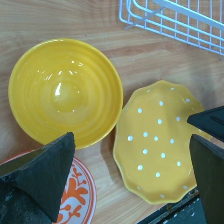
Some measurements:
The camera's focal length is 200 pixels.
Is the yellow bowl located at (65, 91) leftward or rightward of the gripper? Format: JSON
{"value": "left"}
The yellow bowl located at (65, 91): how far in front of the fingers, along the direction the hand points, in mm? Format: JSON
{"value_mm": 99}
